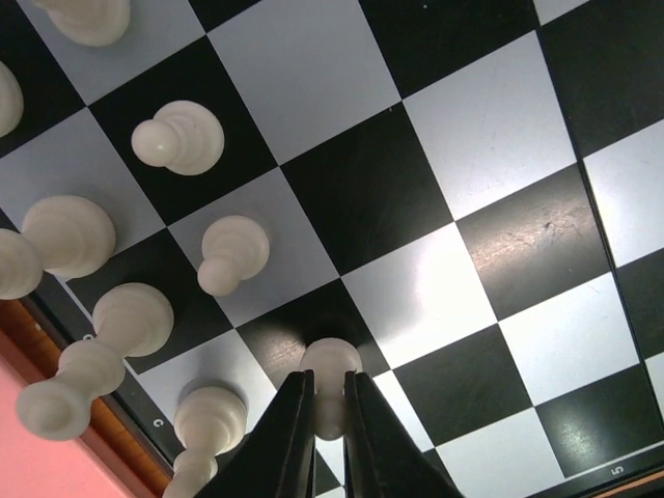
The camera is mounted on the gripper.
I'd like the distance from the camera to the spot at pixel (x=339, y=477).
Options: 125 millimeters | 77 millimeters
125 millimeters
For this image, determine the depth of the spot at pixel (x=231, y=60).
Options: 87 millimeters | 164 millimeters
87 millimeters
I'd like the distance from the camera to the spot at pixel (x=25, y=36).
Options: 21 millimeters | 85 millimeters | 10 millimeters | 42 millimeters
85 millimeters
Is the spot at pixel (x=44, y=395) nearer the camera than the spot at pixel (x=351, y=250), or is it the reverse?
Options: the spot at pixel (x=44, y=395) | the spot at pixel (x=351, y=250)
the spot at pixel (x=44, y=395)
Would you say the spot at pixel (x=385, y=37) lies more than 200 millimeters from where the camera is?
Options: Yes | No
No
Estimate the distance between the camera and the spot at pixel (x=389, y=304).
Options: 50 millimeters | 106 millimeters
106 millimeters
